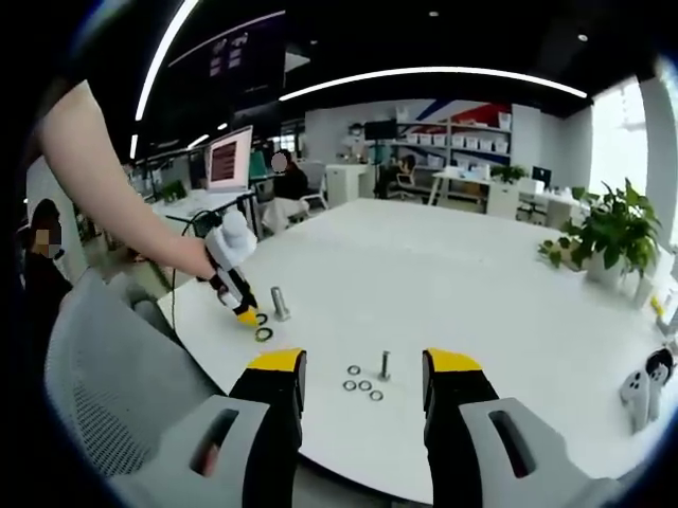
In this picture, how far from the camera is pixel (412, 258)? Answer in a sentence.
Looking through the camera, pixel (412, 258) is about 613 mm away.
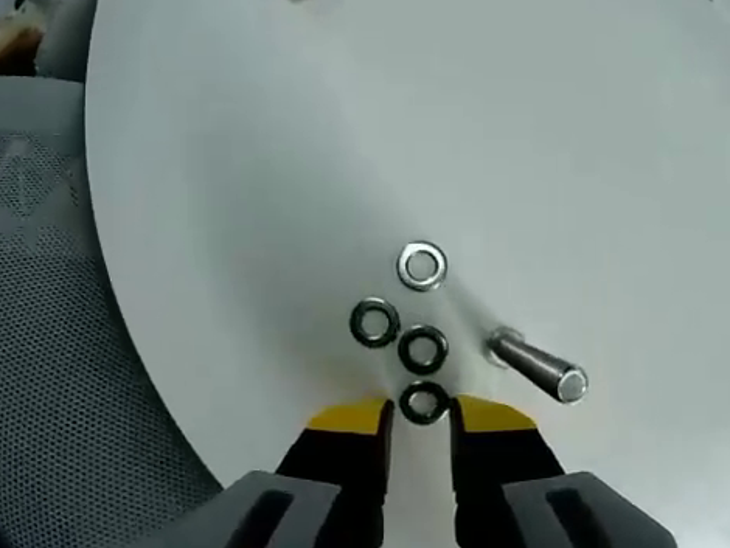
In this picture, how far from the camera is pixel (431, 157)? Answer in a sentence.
Looking through the camera, pixel (431, 157) is about 126 mm away.
